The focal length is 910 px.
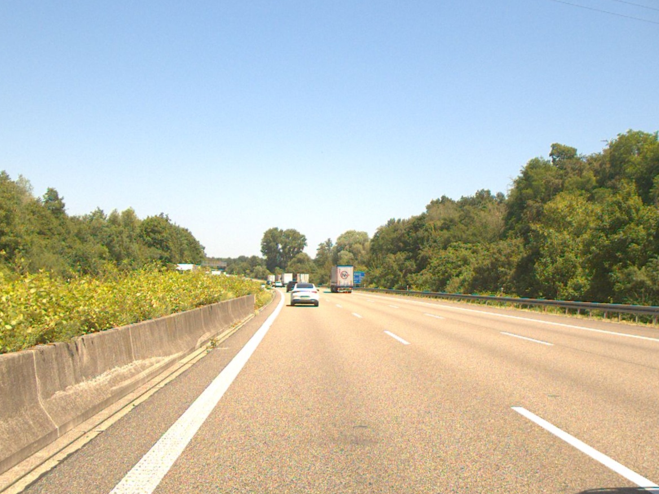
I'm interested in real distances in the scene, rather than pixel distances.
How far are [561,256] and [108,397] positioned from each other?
191ft

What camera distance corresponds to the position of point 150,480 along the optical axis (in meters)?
7.03

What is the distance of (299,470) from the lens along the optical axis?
749cm

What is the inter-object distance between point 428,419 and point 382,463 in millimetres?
2611

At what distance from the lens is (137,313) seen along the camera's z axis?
48.5 ft

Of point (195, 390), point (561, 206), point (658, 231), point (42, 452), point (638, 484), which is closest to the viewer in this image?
point (638, 484)

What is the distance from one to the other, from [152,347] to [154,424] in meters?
5.72

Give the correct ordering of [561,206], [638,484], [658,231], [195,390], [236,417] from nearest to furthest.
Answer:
[638,484] < [236,417] < [195,390] < [658,231] < [561,206]

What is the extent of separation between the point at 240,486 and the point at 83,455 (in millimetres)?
1928

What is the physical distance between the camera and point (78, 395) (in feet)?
32.8

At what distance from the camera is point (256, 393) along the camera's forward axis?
12.7 metres

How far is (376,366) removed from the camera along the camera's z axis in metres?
16.8

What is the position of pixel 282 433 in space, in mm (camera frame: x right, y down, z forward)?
(-477, 1821, 9282)

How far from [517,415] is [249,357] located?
29.4ft

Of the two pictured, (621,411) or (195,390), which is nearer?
(621,411)

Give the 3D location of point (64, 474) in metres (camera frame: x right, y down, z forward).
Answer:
(-2.13, 1.74, 7.26)

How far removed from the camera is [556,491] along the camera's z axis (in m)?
6.81

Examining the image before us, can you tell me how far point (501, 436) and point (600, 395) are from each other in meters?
4.06

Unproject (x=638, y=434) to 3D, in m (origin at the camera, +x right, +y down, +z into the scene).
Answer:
(3.20, 1.85, 9.36)

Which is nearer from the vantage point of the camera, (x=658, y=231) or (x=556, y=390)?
(x=556, y=390)

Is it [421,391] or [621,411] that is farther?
[421,391]

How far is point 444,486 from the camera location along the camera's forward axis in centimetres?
696

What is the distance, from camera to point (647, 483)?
278 inches
